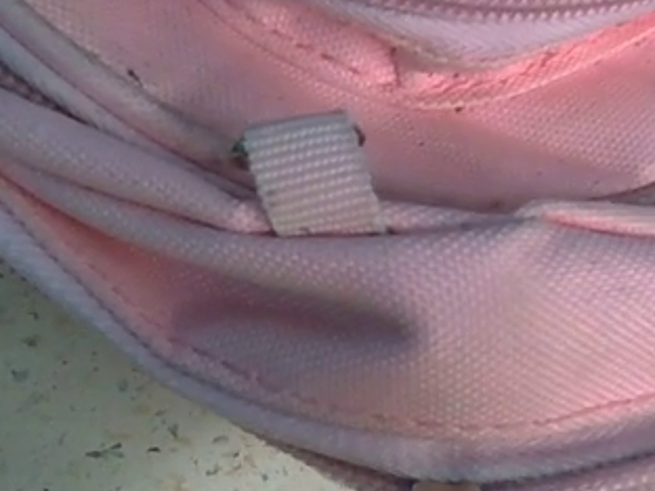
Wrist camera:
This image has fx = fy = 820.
> Compute the depth of the spot at column 15, row 466 in camera coordinates. Answer in millimetres. Just the number.
165
> The spot at column 7, row 464 or the spot at column 99, row 19: which one is nearer the camera?
spot at column 99, row 19
> Kindly provide the distance between the spot at column 15, row 466 and the spot at column 189, row 252. Answer in millimetres. Just the number.
103
